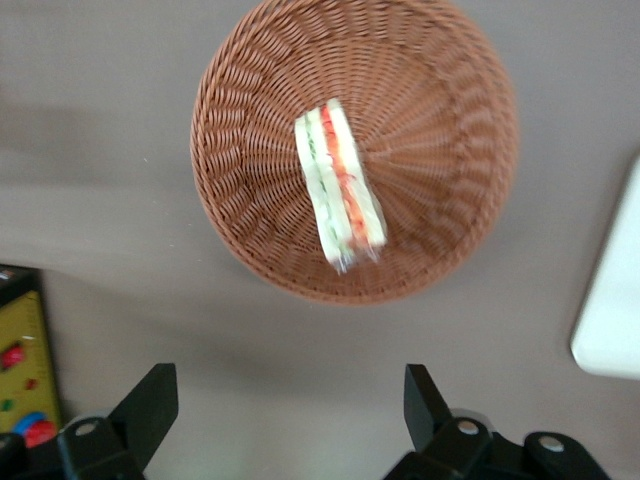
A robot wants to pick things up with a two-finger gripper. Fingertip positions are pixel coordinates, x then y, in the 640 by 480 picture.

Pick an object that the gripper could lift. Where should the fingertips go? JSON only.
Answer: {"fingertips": [[302, 219], [374, 171]]}

